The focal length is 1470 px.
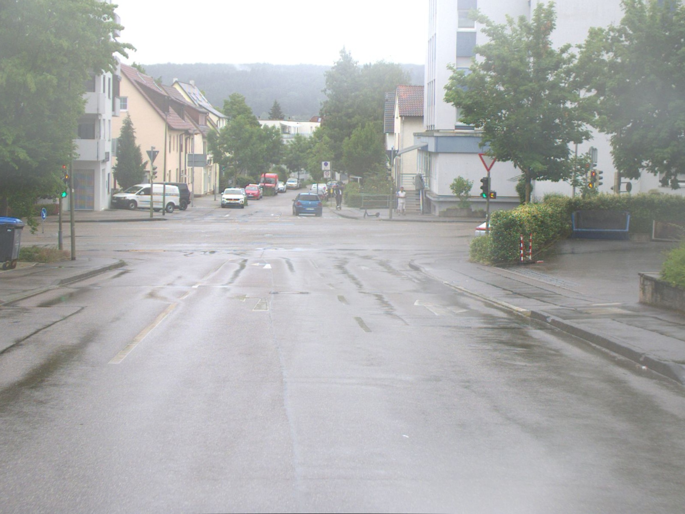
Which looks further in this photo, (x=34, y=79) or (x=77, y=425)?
(x=34, y=79)

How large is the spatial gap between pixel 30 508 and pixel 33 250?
120 ft

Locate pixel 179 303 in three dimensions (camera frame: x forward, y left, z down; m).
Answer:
(24.65, 2.75, 0.78)

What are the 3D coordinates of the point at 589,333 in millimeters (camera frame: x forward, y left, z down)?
(20463, -3429, 1047)

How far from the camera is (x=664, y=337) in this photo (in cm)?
1764

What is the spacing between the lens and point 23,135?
40700mm

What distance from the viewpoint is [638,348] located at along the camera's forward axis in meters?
17.3

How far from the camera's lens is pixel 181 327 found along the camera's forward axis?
19834mm

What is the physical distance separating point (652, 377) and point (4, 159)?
30.1m

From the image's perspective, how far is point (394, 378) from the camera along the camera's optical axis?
46.3 ft

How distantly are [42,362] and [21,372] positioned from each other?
1.06 m

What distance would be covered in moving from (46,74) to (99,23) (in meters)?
3.26

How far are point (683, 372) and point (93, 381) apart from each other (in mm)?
5945

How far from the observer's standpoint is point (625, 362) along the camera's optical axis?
17308mm

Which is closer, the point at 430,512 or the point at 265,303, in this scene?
the point at 430,512

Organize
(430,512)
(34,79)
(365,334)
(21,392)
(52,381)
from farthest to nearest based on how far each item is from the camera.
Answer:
(34,79), (365,334), (52,381), (21,392), (430,512)

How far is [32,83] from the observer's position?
40.7m

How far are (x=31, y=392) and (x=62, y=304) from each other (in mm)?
11808

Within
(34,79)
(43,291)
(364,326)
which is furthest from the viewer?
(34,79)

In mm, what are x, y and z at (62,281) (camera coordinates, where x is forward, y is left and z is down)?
(31476, 6033, 525)

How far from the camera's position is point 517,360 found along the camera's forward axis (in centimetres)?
1636

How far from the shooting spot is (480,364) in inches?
604

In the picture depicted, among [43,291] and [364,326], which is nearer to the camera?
[364,326]
